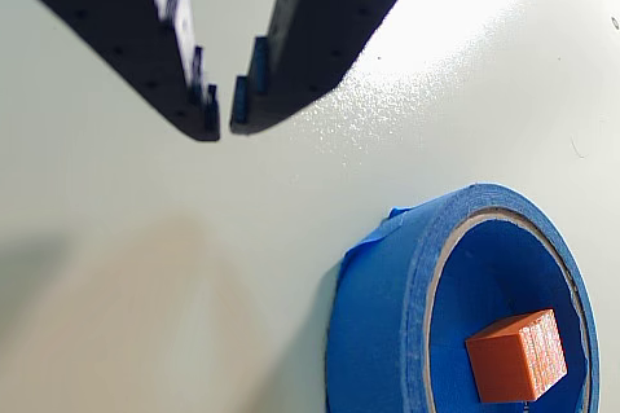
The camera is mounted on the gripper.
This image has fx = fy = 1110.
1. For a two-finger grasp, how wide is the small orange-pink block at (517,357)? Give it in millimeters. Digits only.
15
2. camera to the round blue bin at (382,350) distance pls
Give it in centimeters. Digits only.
16.1
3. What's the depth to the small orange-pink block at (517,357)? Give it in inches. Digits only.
7.0
